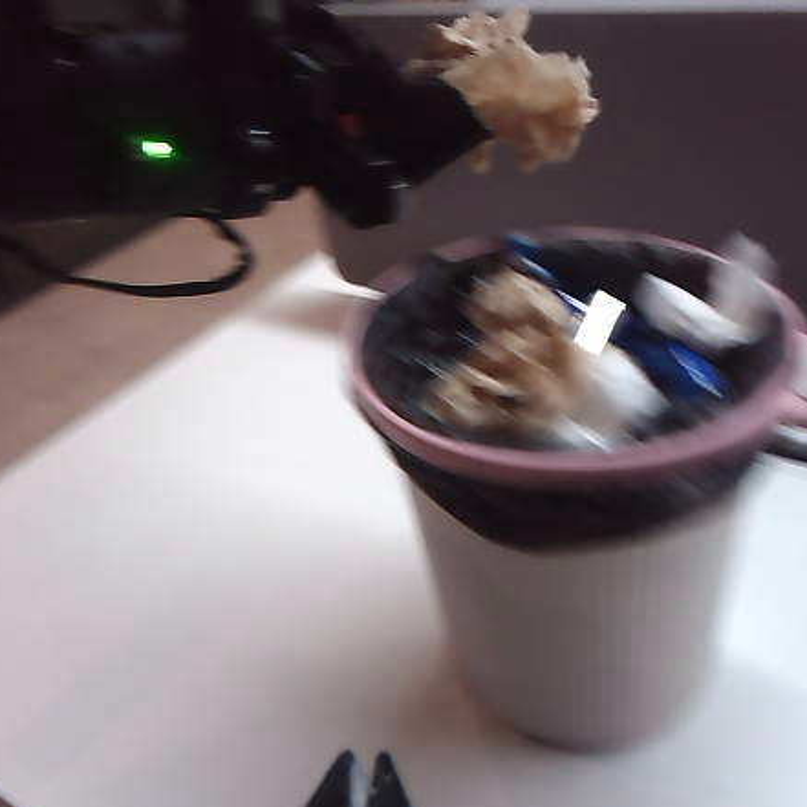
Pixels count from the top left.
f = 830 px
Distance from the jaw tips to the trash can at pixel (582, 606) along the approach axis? About 27 cm, forward only.
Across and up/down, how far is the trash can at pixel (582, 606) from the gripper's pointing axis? Move the gripper 8 cm right and 23 cm down.
